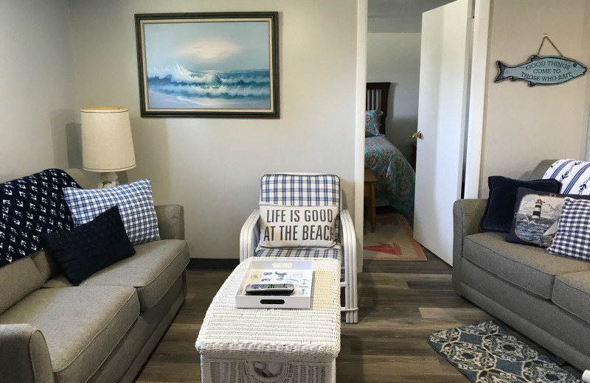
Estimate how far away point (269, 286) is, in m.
2.191
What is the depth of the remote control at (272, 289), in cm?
201.0
